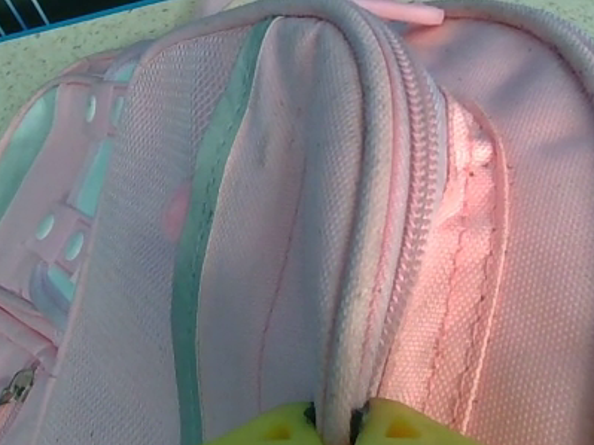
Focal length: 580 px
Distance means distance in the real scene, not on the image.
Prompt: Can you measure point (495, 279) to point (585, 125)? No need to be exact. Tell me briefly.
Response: Close to 38 millimetres.

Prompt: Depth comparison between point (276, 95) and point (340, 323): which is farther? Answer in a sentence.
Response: The farther one is point (276, 95).

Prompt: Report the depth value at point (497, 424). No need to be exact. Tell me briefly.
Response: Around 95 millimetres.

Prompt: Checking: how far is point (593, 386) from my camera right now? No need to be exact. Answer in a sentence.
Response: The depth is 91 millimetres.

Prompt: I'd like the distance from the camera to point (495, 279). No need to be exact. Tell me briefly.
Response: Approximately 101 millimetres.

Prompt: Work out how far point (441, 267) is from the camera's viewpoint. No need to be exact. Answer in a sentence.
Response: I'd say 98 millimetres.

